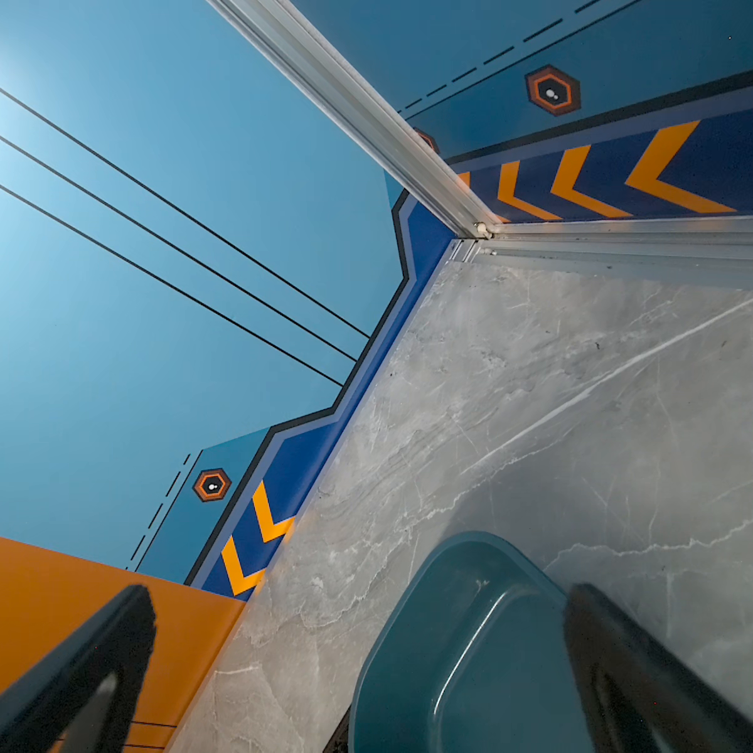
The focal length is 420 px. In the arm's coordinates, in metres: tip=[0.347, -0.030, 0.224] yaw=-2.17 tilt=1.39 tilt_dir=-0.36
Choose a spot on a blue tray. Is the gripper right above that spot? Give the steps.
Blue tray: pixel (468, 681)
Where the gripper would land: (726, 713)
Gap right in the picture: about -0.135 m
Gap up in the picture: about 0.031 m
Picture right, in the arm's axes = (cos(yaw), sin(yaw)) = (cos(-2.17), sin(-2.17)) = (-0.564, -0.826)
Picture up, in the arm's axes = (-sin(yaw), cos(yaw)) = (0.826, -0.564)
Move = gap right * picture right + gap up * picture up = -0.135 * (-0.564, -0.826) + 0.031 * (0.826, -0.564) = (0.102, 0.094) m
Goal = tip + move = (0.347, -0.030) + (0.102, 0.094) = (0.449, 0.064) m
Distance to move = sqrt(0.102^2 + 0.094^2) = 0.139 m
Lined up (within 0.02 m)? 0.139 >= 0.02, so no
